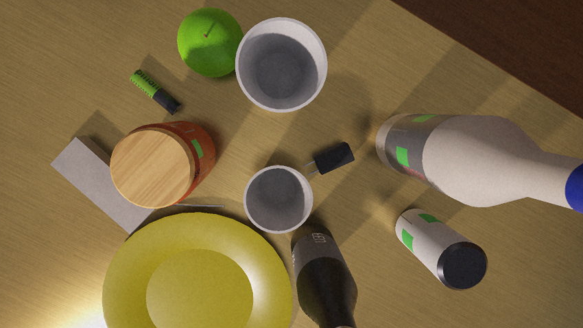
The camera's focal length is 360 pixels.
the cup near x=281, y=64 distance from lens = 453 mm
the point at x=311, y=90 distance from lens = 377 mm
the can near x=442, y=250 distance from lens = 370 mm
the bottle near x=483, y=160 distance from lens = 262 mm
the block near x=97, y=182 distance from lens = 440 mm
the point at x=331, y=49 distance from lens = 458 mm
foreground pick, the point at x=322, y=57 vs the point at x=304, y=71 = the point at x=322, y=57
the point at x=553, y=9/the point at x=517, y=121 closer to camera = the point at x=517, y=121
